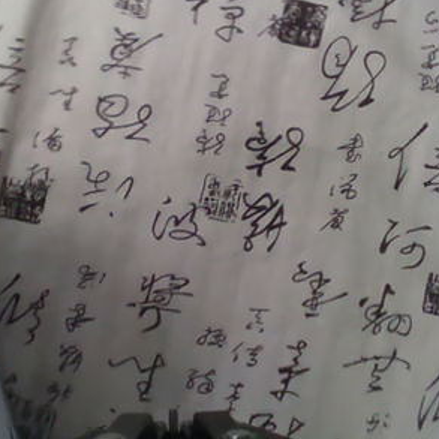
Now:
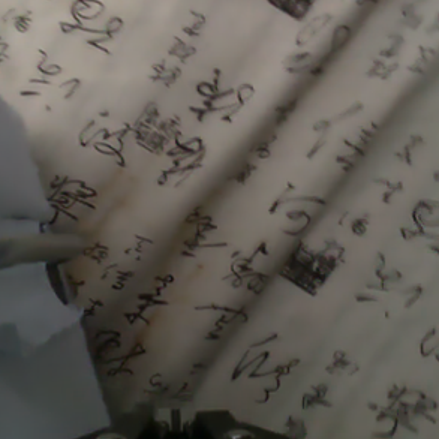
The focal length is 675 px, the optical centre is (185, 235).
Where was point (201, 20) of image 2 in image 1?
out of view
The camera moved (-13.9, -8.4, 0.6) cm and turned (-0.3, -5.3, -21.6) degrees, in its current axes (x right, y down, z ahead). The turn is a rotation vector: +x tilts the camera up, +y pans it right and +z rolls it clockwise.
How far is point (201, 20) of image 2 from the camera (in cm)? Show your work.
In image 1: out of view, so can't triangulate
Estimated depth ~ 48.1 cm
